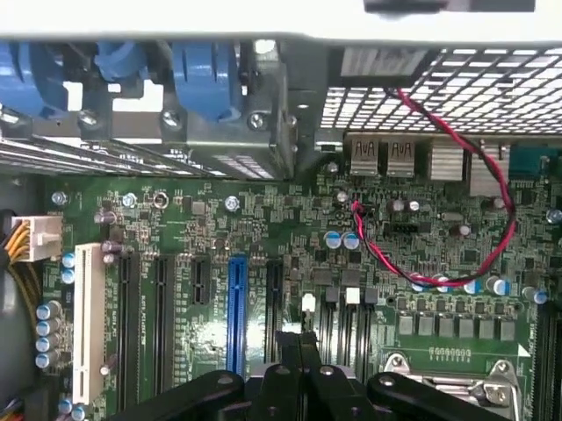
Along the viewing direction, how far away is the motherboard at (264, 254)? I need it in mm.
191 millimetres
What's the depth of pixel (546, 287) in this frame? I need it in mm.
181 millimetres
Depth reading at pixel (540, 364)? I need it in mm.
182 millimetres
What's the depth to pixel (442, 139)? I need it in mm.
154 millimetres
Is the distance from the camera to pixel (314, 102) greater than the distance to pixel (547, 408)? Return a boolean.
false
How far is pixel (229, 135) from where the picture was taken? I need it in mm.
80 millimetres
